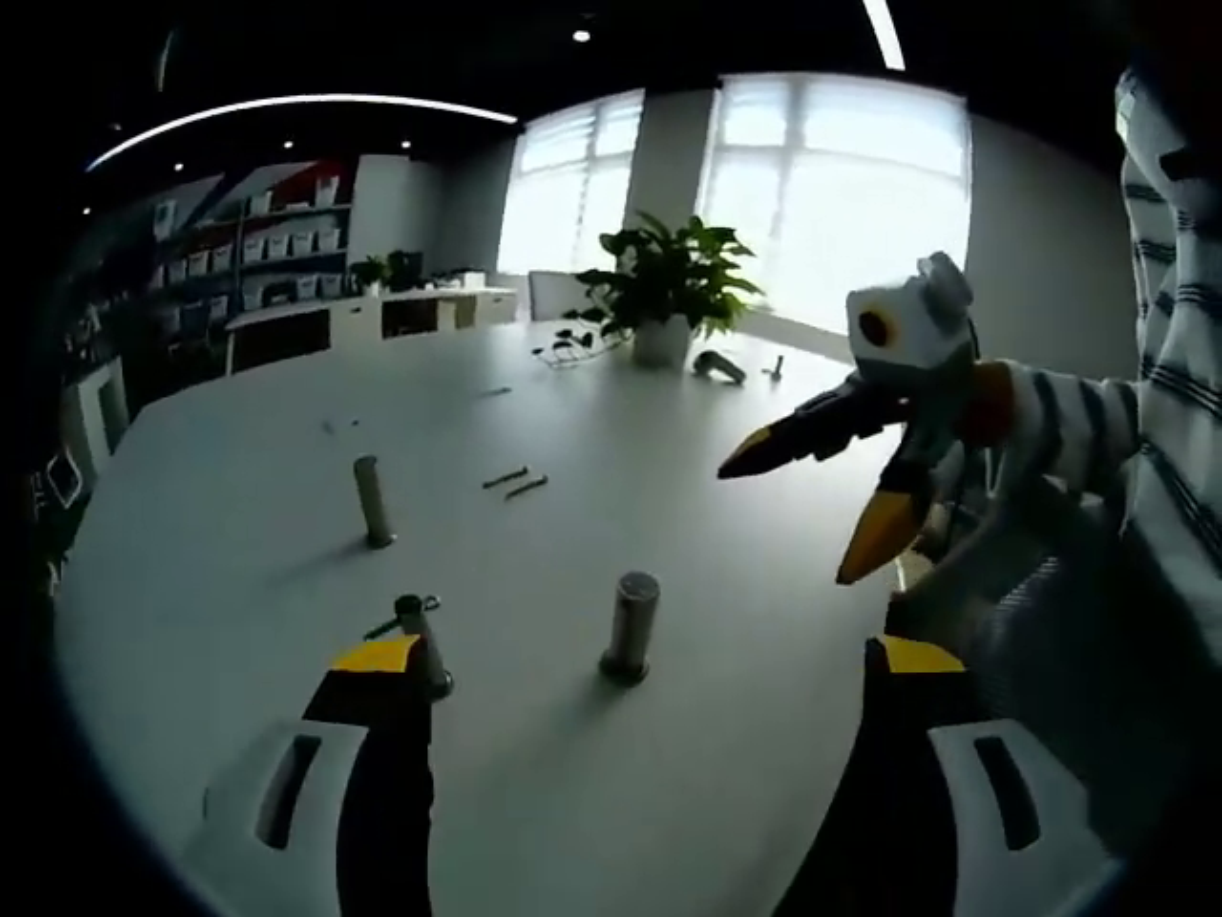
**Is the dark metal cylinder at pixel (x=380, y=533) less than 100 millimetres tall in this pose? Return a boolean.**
true

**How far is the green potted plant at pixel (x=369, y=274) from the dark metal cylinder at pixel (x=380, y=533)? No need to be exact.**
roughly 3210 millimetres

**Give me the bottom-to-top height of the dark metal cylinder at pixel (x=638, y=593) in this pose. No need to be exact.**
roughly 63 millimetres

